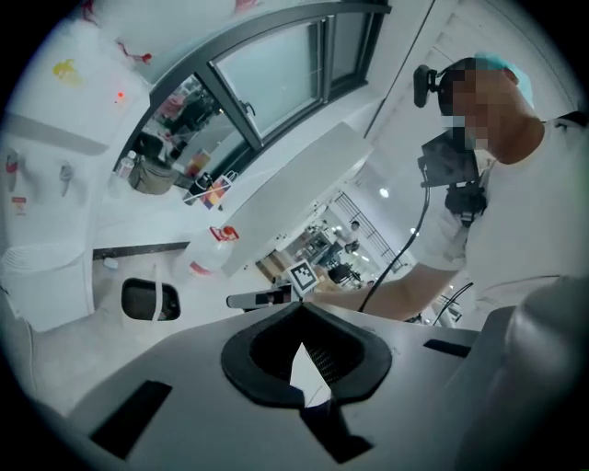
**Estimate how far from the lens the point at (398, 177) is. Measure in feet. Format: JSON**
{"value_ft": 7.6}

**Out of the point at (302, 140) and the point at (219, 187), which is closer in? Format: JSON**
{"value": "point at (219, 187)"}

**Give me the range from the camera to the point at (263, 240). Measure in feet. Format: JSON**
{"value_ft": 3.9}

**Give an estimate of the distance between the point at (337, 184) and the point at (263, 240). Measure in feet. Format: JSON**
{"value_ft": 2.9}

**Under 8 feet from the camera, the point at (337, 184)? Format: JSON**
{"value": true}

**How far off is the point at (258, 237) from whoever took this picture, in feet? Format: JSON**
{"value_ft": 4.0}

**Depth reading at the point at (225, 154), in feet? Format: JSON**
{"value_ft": 3.9}

